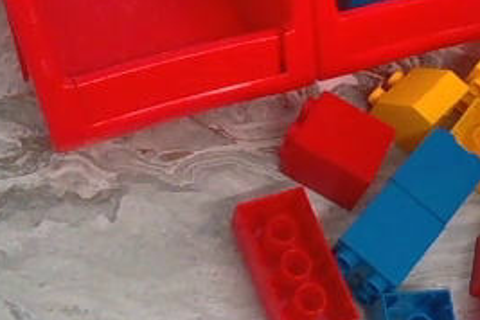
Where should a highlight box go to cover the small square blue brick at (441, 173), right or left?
right

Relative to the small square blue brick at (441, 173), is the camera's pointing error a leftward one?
yes

